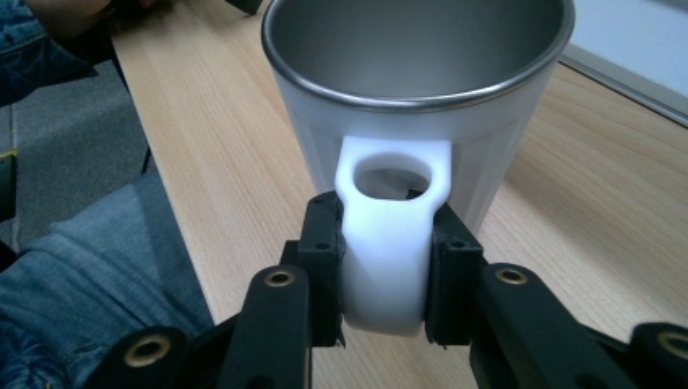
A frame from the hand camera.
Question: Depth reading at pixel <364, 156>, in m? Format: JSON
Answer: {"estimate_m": 0.09}

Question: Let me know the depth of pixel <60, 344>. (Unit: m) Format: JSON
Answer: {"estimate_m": 0.25}

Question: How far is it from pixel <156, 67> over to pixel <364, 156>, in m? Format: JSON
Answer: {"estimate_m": 0.26}

